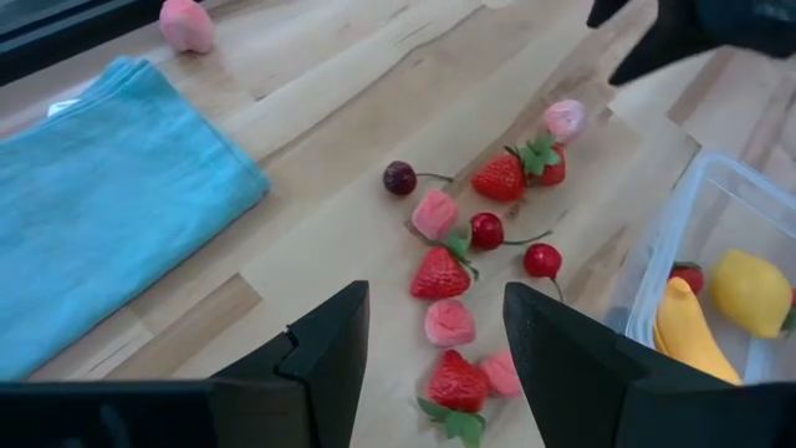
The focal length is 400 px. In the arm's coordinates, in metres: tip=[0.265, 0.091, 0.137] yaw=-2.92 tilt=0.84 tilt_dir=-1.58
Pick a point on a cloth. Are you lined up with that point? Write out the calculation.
Cloth: pixel (128, 182)
Spot straight below the gripper: (360, 368)
Error right in the picture: about -0.143 m
Error up in the picture: about 0.096 m
Picture right, in the arm's axes = (cos(yaw), sin(yaw)) = (cos(-2.92), sin(-2.92)) = (-0.976, -0.220)
Picture up, in the arm's axes = (-sin(yaw), cos(yaw)) = (0.220, -0.976)
Move = error right * picture right + error up * picture up = -0.143 * (-0.976, -0.220) + 0.096 * (0.220, -0.976) = (0.161, -0.062) m
Goal = tip + move = (0.265, 0.091) + (0.161, -0.062) = (0.426, 0.029) m
Distance to move = sqrt(0.161^2 + (-0.062)^2) = 0.173 m
Lined up (within 0.02 m)? 0.173 >= 0.02, so no
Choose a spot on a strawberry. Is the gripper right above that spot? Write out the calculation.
Strawberry: pixel (440, 281)
Spot straight below the gripper: (360, 368)
Error right in the picture: about 0.041 m
Error up in the picture: about 0.046 m
Picture right, in the arm's axes = (cos(yaw), sin(yaw)) = (cos(-2.92), sin(-2.92)) = (-0.976, -0.220)
Picture up, in the arm's axes = (-sin(yaw), cos(yaw)) = (0.220, -0.976)
Move = error right * picture right + error up * picture up = 0.041 * (-0.976, -0.220) + 0.046 * (0.220, -0.976) = (-0.030, -0.054) m
Goal = tip + move = (0.265, 0.091) + (-0.030, -0.054) = (0.235, 0.037) m
Distance to move = sqrt((-0.030)^2 + (-0.054)^2) = 0.062 m
Lined up (within 0.02 m)? 0.062 >= 0.02, so no
